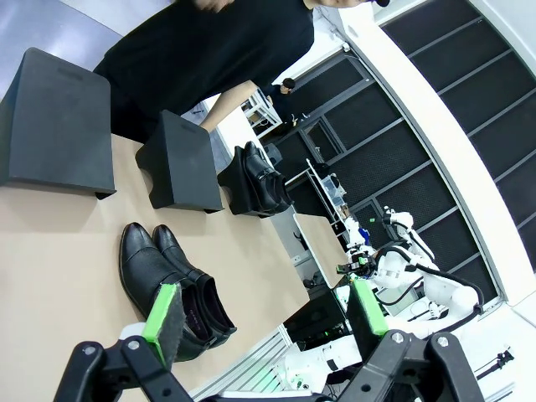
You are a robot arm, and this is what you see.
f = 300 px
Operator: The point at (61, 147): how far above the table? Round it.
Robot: 8 centimetres
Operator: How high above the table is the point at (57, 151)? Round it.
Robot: 8 centimetres
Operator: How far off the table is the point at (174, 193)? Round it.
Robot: 6 centimetres
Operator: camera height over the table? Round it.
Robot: 42 centimetres
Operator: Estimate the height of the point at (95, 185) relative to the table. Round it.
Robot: 6 centimetres
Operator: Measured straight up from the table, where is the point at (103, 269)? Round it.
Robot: 0 centimetres
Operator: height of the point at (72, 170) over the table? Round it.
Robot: 7 centimetres
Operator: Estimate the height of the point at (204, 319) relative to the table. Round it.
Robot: 8 centimetres
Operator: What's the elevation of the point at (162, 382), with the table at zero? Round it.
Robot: 34 centimetres
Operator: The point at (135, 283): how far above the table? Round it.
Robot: 3 centimetres
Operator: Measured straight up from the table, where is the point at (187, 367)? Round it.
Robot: 0 centimetres
